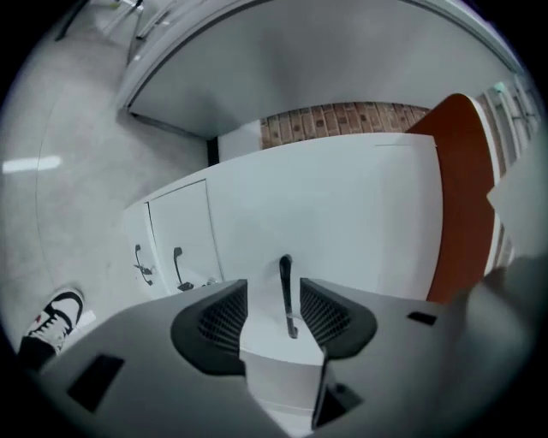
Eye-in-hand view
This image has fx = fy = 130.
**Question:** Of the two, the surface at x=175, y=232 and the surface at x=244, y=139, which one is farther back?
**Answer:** The surface at x=244, y=139

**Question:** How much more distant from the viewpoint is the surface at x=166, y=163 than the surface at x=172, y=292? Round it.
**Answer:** 0.23 metres

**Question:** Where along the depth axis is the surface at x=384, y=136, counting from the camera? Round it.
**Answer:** 0.09 metres

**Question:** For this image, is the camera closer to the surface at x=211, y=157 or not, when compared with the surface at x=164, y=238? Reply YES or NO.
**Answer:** NO

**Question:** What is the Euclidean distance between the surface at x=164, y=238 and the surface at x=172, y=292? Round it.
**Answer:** 0.13 metres

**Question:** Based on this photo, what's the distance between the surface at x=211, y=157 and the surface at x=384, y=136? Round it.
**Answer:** 0.81 metres

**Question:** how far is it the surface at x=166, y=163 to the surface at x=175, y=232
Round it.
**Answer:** 0.49 metres

